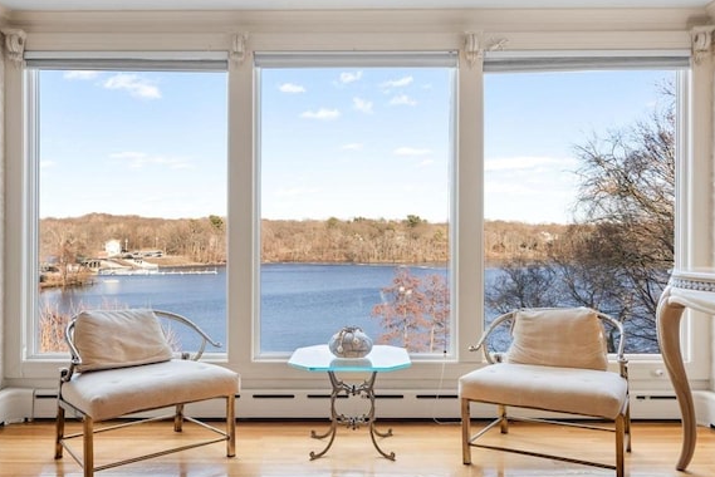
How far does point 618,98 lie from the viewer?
12.4 feet

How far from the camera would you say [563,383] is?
108 inches

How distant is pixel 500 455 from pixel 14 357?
3.10 meters

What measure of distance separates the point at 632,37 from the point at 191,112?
2943 mm

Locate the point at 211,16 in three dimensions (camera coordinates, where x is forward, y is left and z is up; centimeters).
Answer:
(370, 95, 145)

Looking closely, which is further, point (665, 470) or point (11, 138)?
point (11, 138)

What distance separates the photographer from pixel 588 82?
3.78 m

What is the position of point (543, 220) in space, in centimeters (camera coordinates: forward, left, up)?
(379, -125, 12)

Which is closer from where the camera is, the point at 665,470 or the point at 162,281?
the point at 665,470

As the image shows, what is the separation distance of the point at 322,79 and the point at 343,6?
48 centimetres

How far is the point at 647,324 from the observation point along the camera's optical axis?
3738mm

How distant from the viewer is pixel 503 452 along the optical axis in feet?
10.3

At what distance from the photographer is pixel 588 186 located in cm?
378

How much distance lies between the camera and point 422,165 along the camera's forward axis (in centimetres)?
382

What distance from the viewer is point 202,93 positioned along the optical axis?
151 inches

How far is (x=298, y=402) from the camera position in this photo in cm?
366

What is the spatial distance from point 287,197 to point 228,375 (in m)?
1.31

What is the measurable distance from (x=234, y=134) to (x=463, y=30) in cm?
164

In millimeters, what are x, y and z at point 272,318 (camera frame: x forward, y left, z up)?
(3802, 573, -536)

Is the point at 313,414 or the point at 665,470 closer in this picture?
the point at 665,470

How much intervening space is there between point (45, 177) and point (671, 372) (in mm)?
3972
